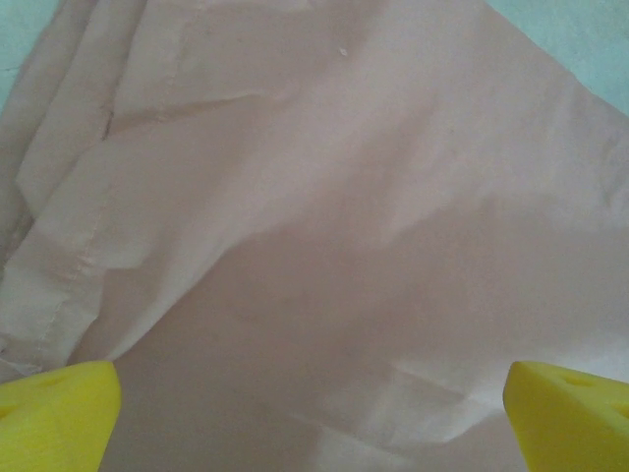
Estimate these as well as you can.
How far away does the surface at (539, 37) sit from the point where this was shot?
A. 5.0 inches
B. 9.8 inches
C. 19.3 inches
=> B. 9.8 inches
Find the depth of the surface at (347, 88).
A. 7.5 inches
B. 5.3 inches
C. 3.8 inches
=> A. 7.5 inches
Along the viewing direction, how far away is the surface at (397, 298)?
A. 7.3 inches
B. 14.5 inches
=> A. 7.3 inches
How far is the surface at (347, 88) to the surface at (117, 236)?
A. 8.6 inches
B. 4.9 inches
=> B. 4.9 inches
Which is closer: the surface at (371, 240), the surface at (60, 405)?
A. the surface at (371, 240)
B. the surface at (60, 405)
=> B. the surface at (60, 405)
